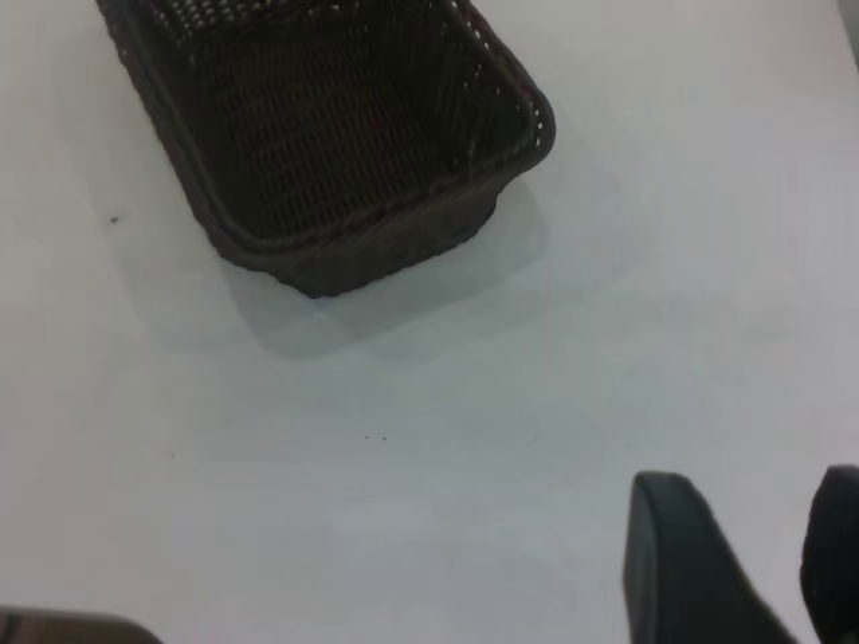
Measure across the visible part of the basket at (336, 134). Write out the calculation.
Physical span ≈ 20.3 cm
Edge pixels: (164, 148), (552, 148)
Span in pixels = 552 − 164 = 388 px
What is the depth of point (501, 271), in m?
0.52
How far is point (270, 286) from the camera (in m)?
0.51
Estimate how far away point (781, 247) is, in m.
0.52
